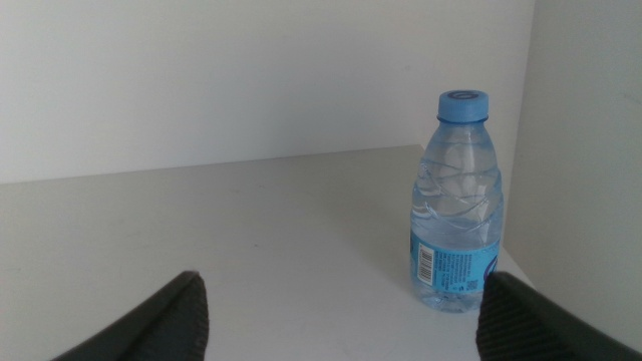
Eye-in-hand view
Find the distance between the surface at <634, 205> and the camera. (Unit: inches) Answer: Around 18.1 inches.
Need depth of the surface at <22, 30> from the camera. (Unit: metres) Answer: Around 0.538 metres.
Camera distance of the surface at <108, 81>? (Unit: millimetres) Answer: Around 576 millimetres.
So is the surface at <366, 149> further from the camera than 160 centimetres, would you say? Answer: Nope.
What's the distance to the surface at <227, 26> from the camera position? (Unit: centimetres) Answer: Around 55.9 centimetres.
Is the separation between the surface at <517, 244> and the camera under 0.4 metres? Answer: Nope.
